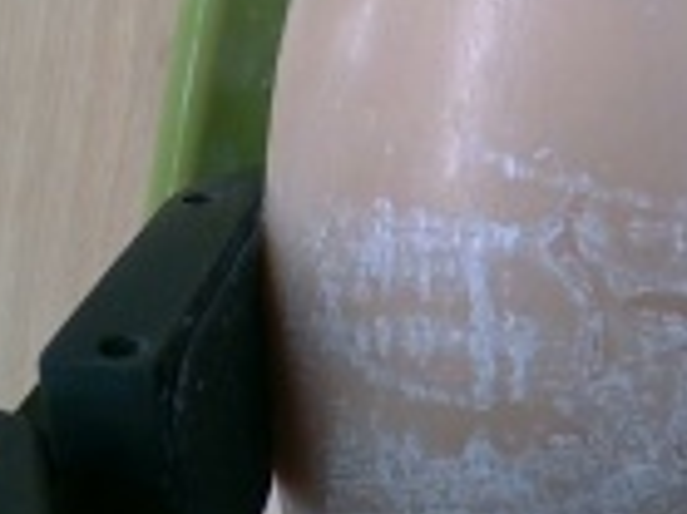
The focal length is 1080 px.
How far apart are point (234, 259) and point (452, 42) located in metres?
0.025

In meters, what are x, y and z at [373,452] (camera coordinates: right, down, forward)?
(0.002, 0.013, 0.073)

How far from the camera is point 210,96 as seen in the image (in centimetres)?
14.6

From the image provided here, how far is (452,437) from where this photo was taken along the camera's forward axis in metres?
0.069

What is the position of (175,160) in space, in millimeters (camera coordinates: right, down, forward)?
(-22, -13, 146)

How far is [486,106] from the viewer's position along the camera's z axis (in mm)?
64

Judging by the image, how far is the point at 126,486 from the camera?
2.68 inches

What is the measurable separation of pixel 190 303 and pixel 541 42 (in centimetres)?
2.8

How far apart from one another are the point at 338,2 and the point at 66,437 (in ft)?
0.106

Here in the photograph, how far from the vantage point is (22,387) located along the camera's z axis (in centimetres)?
19.7

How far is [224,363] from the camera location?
75mm

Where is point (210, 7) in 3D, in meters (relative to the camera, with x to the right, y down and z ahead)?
(-0.017, -0.033, 0.143)

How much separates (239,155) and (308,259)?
0.264 feet

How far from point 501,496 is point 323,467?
0.014m

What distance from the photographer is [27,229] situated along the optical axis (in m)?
0.194

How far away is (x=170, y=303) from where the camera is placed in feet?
0.239

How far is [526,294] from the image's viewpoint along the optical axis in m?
0.065
